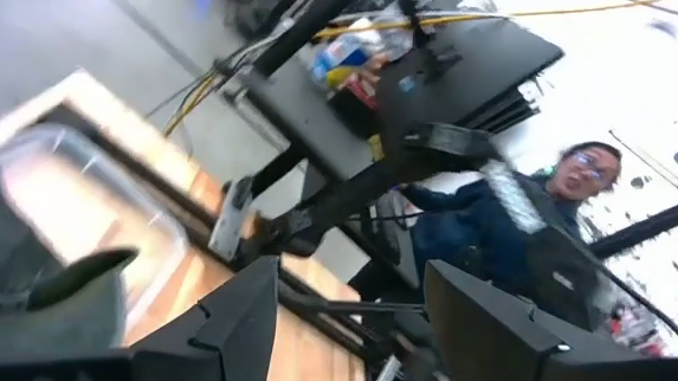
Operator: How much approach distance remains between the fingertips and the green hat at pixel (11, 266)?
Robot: 0.20 m
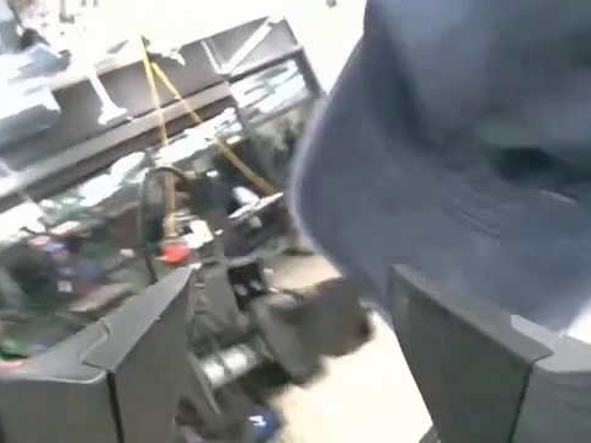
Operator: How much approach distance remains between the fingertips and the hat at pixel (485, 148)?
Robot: 0.10 m
